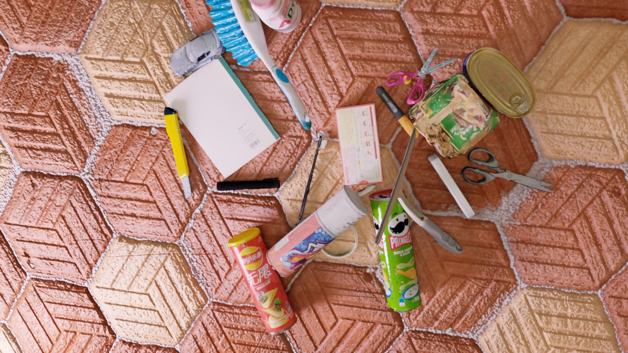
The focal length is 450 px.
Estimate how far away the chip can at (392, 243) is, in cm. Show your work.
Edge pixels: (387, 189), (406, 311)
Physical size parallel to the image plane: about 24.4 cm
Size in the image = sqrt((406 - 387)^2 + (311 - 189)^2) = 123 px
Distance = focal length * physical size / size in the image = 450 * 24.4 / 123 = 89.3 cm
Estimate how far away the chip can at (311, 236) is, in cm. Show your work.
Edge pixels: (273, 267), (360, 196)
Physical size parallel to the image plane: about 22.1 cm
Size in the image = sqrt((360 - 273)^2 + (267 - 196)^2) = 112 px
Distance = focal length * physical size / size in the image = 450 * 22.1 / 112 = 88.8 cm
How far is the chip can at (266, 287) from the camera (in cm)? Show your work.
Edge pixels: (241, 232), (286, 329)
Physical size parallel to the image plane: about 22.4 cm
Size in the image = sqrt((286 - 241)^2 + (329 - 232)^2) = 107 px
Distance = focal length * physical size / size in the image = 450 * 22.4 / 107 = 94.2 cm
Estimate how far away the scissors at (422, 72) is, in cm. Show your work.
Edge pixels: (452, 58), (410, 104)
Physical size parallel to the image plane: about 11.5 cm
Size in the image = sqrt((452 - 410)^2 + (104 - 58)^2) = 62 px
Distance = focal length * physical size / size in the image = 450 * 11.5 / 62 = 83.5 cm
